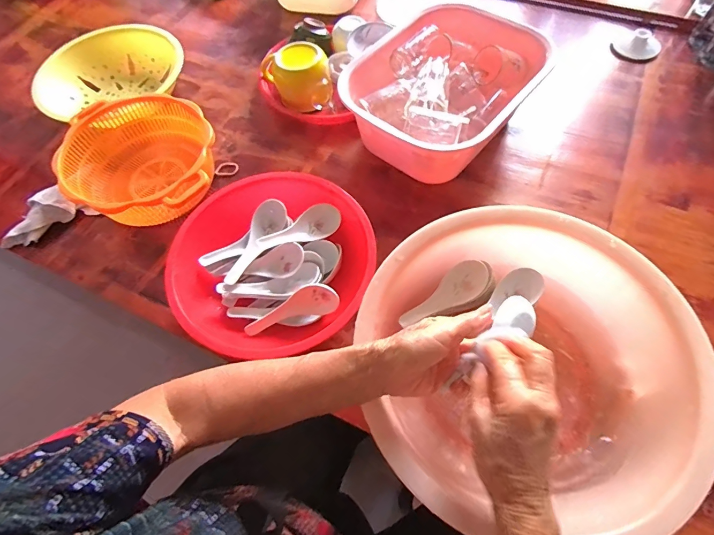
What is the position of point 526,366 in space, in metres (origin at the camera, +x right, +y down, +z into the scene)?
(0.134, 0.078, 0.308)

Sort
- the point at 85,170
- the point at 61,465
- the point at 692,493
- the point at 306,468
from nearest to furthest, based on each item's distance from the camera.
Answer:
the point at 61,465, the point at 692,493, the point at 306,468, the point at 85,170

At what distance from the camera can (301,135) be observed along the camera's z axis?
26.33 inches

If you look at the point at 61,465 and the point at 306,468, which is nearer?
the point at 61,465

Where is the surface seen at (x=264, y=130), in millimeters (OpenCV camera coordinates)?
(-163, -243, 689)

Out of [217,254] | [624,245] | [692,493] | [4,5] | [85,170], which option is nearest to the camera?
[692,493]

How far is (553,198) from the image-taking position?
0.58 m

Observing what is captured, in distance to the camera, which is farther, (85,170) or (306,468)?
(85,170)

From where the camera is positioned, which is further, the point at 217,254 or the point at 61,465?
the point at 217,254

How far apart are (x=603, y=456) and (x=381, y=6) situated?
2.932 ft

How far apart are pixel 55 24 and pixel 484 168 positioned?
99.4 cm

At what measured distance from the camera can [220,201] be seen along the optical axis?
0.52 metres

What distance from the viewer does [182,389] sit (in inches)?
13.12

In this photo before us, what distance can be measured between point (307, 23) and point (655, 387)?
73.6 centimetres

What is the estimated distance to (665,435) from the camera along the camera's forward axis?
1.188 feet

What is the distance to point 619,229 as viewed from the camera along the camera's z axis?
541 millimetres

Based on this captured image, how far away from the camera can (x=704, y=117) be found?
2.088 feet

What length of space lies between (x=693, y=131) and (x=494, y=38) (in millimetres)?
356

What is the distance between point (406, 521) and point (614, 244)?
0.43 m

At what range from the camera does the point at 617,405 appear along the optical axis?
1.398 ft

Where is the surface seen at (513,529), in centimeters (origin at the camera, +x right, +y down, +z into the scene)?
(10.5, 17.6, 26.2)

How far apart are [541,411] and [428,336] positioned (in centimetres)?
10.1

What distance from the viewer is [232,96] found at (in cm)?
73.1
